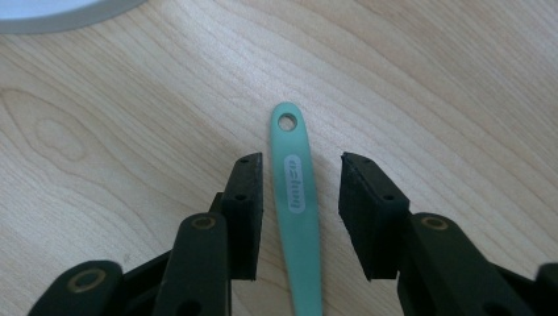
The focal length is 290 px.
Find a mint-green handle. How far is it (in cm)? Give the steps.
Pixel: (291, 158)
Opposite edges: (276, 211), (317, 207)
Span in pixels = √((317 - 276)² + (211 - 207)²) = 41 px
Actual span ≈ 1.8 cm
Distance from the camera = focal length · actual span / span in pixels = 290 · 1.8 / 41 = 12.7 cm
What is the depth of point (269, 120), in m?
0.13
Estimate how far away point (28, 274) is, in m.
0.13
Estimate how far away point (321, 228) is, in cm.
13.0
